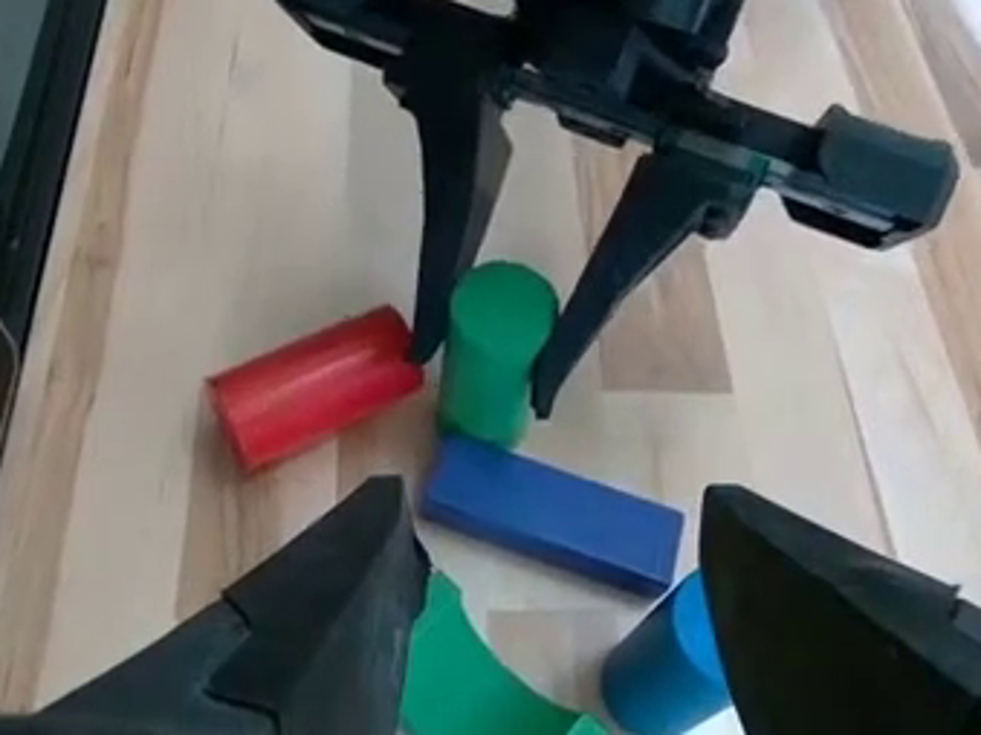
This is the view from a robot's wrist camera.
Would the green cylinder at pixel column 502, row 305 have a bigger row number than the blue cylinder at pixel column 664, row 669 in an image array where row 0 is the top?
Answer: no
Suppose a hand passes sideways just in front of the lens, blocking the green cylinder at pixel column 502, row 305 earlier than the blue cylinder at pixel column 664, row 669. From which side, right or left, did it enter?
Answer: left
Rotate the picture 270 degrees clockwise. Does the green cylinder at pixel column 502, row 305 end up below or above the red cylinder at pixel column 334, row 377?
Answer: above
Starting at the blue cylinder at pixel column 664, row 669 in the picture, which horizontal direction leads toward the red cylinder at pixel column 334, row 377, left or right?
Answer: left
